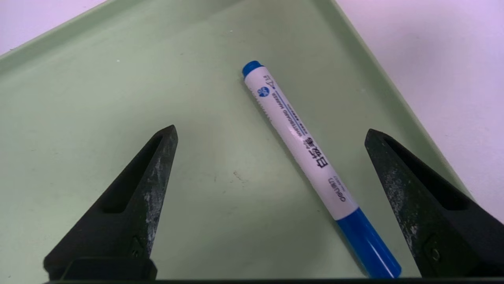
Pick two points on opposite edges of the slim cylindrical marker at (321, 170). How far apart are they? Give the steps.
Physical span: about 1.5 cm
Edge pixels: (308, 179), (330, 165)
Span in pixels = sqrt((330 - 308)^2 + (179 - 165)^2) = 26 px
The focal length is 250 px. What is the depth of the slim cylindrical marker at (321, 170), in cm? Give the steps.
Depth = focal length * physical span / span in pixels = 250 * 1.5 / 26 = 14.4 cm
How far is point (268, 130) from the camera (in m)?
0.165
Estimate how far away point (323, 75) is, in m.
0.169
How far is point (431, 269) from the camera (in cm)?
7.8
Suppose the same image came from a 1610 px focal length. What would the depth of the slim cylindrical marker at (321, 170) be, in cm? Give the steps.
Depth = focal length * physical span / span in pixels = 1610 * 1.5 / 26 = 92.9 cm
